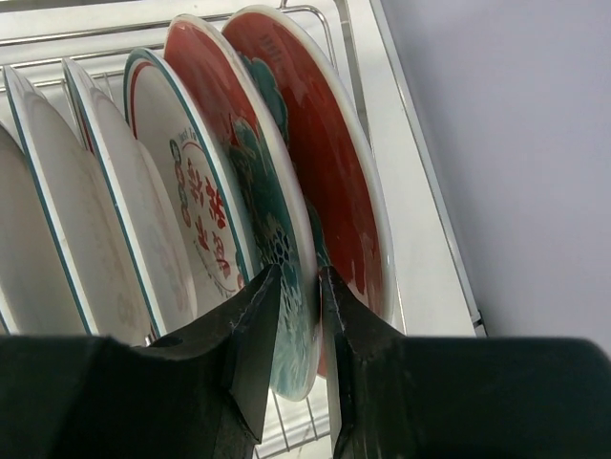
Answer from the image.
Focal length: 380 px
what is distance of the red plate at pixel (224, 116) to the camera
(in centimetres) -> It's 15.3cm away.
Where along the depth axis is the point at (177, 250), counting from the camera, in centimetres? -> About 17.1cm from the camera.
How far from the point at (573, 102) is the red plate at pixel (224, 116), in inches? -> Roughly 9.8in.
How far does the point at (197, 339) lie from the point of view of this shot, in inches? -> Its depth is about 3.0in.
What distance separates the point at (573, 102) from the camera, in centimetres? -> Maybe 26.1cm.
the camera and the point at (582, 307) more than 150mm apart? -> yes
